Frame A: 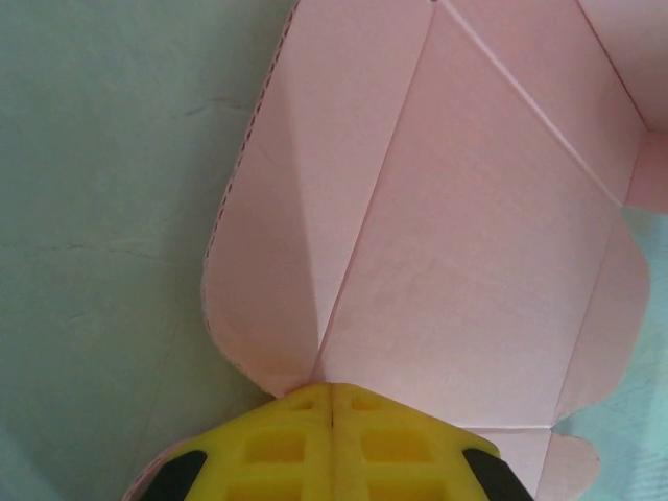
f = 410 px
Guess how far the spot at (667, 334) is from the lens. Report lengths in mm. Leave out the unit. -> 277
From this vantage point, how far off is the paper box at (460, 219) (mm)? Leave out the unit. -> 115
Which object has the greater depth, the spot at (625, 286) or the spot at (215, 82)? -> spot at (625, 286)
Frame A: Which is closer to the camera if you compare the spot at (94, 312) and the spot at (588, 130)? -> spot at (94, 312)
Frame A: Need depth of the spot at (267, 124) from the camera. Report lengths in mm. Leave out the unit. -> 75
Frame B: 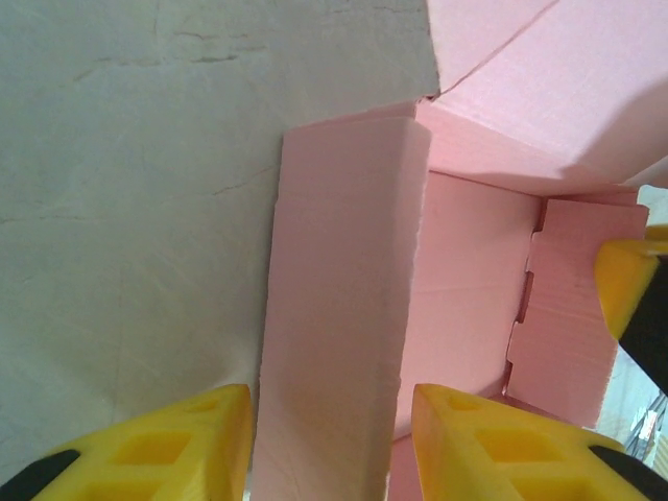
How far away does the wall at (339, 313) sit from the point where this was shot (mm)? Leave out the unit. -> 82
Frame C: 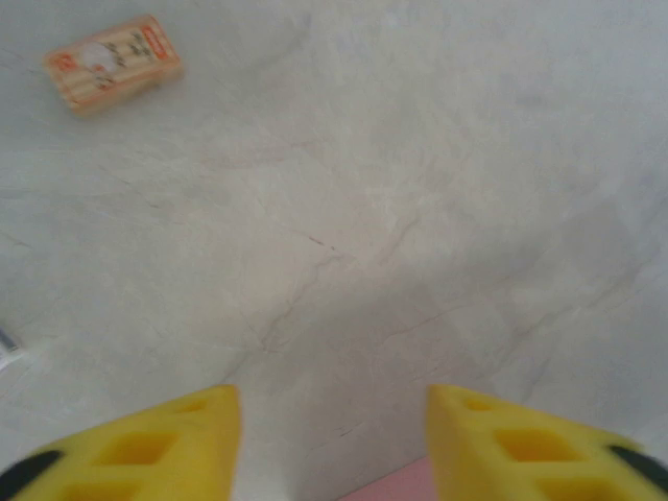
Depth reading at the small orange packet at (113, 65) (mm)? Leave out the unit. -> 203
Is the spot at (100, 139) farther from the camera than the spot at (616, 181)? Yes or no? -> no
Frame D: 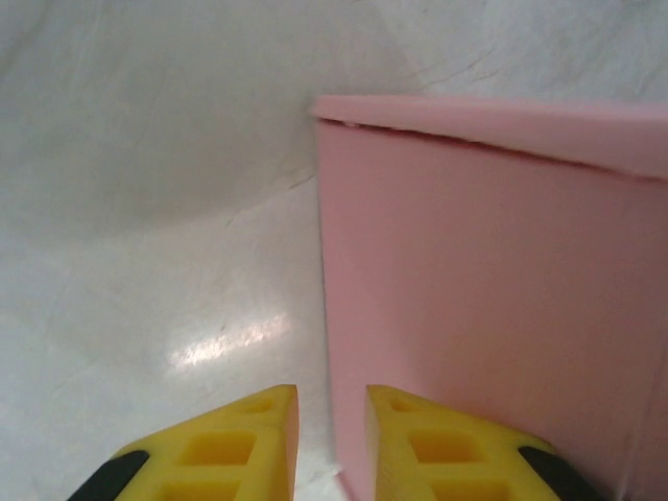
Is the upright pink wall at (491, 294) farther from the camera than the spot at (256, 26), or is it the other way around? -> spot at (256, 26)
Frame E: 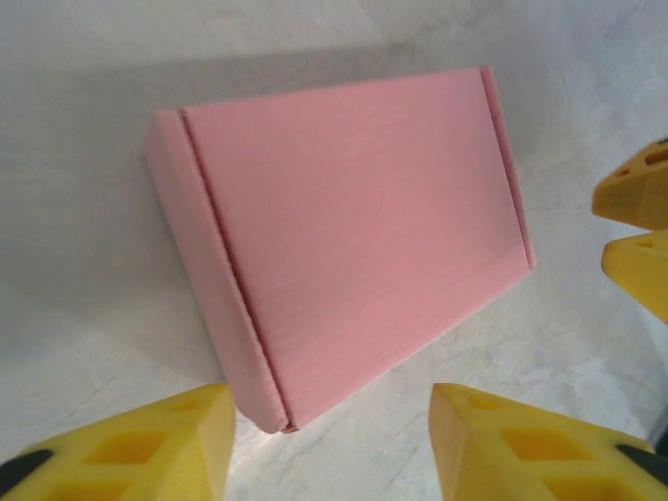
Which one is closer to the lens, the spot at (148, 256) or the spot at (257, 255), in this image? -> spot at (257, 255)
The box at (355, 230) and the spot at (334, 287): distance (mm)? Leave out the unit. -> 21
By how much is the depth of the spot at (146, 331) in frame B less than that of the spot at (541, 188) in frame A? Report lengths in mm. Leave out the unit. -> 52
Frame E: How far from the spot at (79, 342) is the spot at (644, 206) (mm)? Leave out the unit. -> 238
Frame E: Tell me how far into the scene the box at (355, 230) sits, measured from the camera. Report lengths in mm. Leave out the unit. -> 140
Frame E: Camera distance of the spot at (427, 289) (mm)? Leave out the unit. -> 158
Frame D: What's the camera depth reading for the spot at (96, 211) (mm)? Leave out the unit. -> 115
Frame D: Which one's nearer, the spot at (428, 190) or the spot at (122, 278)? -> spot at (428, 190)
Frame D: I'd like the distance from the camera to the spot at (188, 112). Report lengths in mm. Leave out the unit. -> 113
